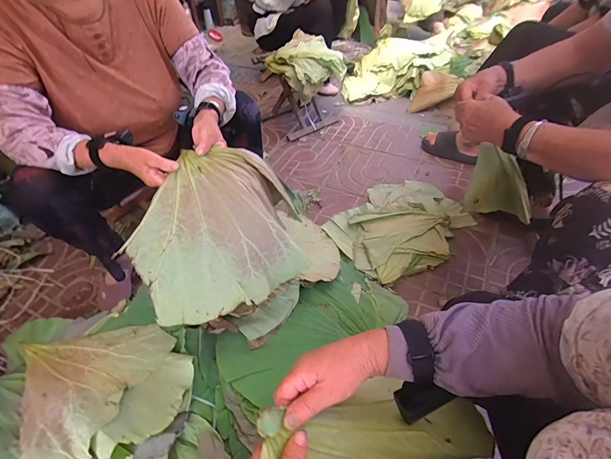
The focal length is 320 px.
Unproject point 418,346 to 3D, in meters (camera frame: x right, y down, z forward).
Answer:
(0.119, 0.122, 0.341)

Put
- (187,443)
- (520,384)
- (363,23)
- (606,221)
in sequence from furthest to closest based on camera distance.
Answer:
(363,23) → (187,443) → (606,221) → (520,384)

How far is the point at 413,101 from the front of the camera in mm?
1641

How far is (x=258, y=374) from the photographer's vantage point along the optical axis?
0.623 metres

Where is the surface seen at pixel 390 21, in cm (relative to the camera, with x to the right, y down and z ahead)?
(57.0, -139.8, 218.4)

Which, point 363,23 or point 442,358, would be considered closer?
point 442,358

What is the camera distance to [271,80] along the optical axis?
6.447 ft

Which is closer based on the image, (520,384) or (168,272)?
(520,384)

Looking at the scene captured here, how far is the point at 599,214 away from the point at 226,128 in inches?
31.13

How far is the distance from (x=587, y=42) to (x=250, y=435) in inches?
40.38

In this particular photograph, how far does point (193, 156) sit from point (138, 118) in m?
0.256

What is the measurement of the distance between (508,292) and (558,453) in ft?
1.364

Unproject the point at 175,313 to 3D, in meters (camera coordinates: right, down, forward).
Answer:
(-0.227, 0.147, 0.568)

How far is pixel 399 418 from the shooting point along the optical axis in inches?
14.64

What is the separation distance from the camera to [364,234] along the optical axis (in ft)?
3.438

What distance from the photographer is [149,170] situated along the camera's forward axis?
63.9cm

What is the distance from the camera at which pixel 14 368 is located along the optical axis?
0.640 m

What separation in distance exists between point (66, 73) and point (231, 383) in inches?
28.91

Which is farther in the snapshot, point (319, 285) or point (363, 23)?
point (363, 23)

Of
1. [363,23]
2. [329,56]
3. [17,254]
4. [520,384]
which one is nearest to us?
[520,384]

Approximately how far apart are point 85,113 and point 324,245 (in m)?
0.692

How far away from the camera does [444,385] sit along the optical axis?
33.8 centimetres

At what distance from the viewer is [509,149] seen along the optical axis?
581mm
